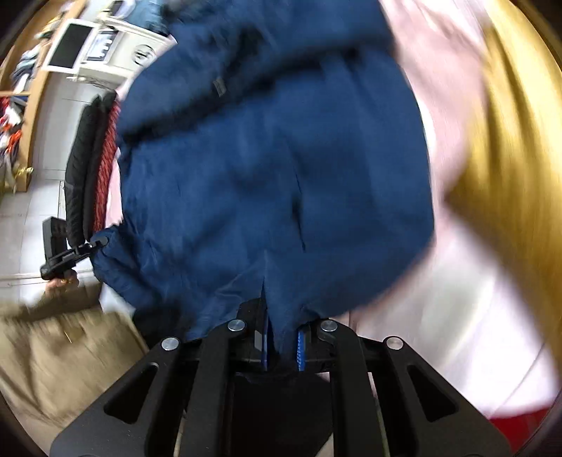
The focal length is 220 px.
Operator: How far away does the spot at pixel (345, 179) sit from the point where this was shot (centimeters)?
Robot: 16.4 centimeters.
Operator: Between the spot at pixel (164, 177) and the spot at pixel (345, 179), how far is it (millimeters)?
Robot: 271 millimeters.
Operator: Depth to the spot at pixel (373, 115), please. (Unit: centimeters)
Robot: 14.1 centimeters.
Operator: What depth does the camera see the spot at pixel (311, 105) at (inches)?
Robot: 6.4 inches.
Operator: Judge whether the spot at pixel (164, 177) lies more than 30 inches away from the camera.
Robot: No.
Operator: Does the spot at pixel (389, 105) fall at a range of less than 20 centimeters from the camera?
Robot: Yes.
